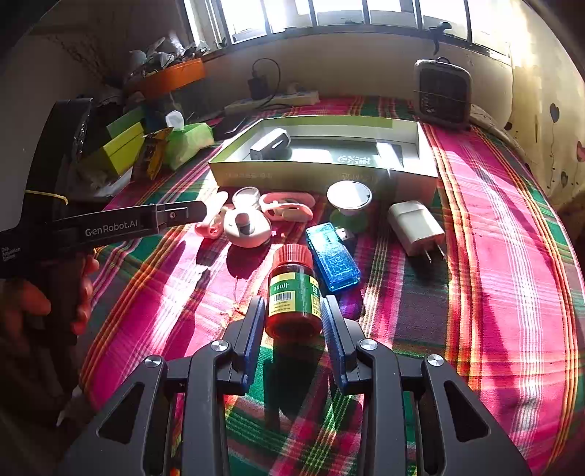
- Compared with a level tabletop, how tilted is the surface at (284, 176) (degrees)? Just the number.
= 90
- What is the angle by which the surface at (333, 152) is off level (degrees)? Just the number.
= 1
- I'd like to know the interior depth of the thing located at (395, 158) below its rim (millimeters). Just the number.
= 33
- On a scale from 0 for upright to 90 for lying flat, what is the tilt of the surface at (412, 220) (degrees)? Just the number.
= 85
